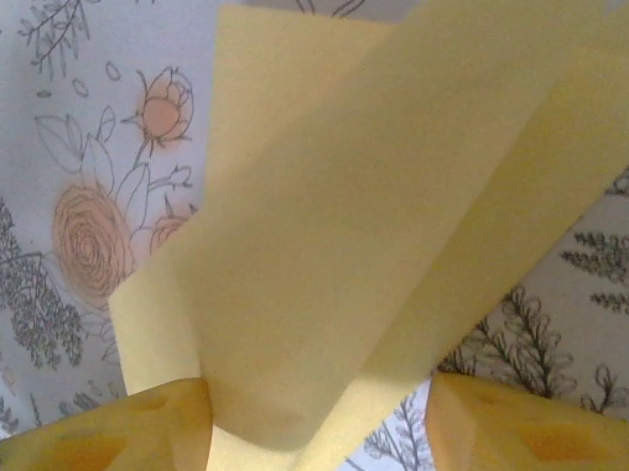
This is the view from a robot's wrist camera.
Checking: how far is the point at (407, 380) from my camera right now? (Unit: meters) 0.096 meters
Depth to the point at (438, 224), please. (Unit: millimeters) 83 millimeters
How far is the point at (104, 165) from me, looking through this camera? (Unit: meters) 0.135 meters
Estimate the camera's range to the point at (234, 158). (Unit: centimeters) 10.7 centimeters
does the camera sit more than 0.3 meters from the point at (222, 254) no
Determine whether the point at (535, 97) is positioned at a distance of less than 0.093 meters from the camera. yes
